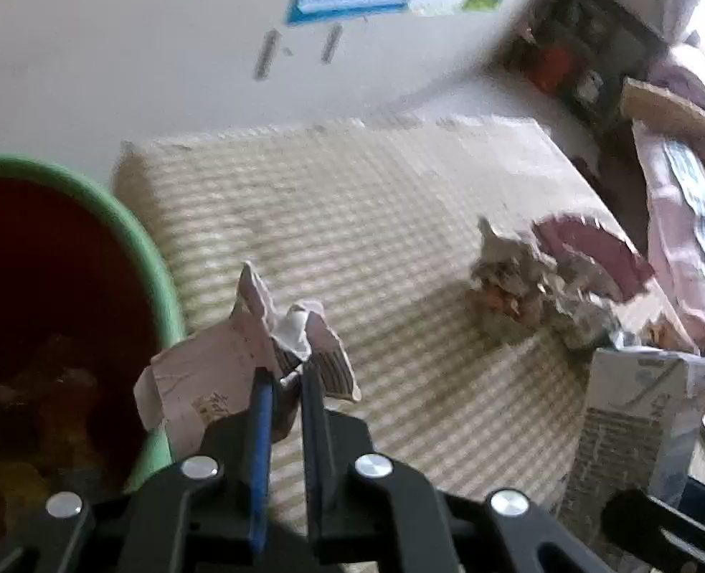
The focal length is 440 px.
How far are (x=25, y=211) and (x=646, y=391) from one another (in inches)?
12.38

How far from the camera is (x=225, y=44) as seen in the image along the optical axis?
1.662ft

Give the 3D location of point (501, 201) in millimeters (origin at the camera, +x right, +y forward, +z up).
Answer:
(146, 407, 80)

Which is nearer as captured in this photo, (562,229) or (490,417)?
(490,417)

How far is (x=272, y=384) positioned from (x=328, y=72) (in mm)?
807

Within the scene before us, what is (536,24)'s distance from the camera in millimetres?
1934

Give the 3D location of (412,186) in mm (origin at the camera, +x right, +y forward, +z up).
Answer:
(51, 360, 82)

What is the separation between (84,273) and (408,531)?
261 millimetres

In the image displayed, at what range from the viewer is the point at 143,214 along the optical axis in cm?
25.0

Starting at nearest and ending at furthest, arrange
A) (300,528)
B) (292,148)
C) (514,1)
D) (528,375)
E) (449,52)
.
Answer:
(300,528) → (528,375) → (292,148) → (449,52) → (514,1)

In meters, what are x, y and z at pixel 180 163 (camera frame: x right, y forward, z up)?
(-0.115, 0.275, 0.084)

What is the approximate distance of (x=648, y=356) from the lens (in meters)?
0.12

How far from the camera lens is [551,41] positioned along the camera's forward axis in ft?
6.51

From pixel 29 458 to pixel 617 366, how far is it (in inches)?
15.50

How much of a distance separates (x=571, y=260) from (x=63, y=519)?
1.316ft

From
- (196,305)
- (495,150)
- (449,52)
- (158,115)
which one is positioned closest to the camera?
(196,305)

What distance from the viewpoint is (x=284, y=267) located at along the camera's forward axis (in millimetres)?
265

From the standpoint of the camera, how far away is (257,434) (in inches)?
3.53

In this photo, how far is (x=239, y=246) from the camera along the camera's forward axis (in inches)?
10.25

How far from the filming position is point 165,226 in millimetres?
245

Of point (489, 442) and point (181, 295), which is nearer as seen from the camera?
point (181, 295)

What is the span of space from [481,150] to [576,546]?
1.458 feet

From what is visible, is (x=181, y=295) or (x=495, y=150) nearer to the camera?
(x=181, y=295)
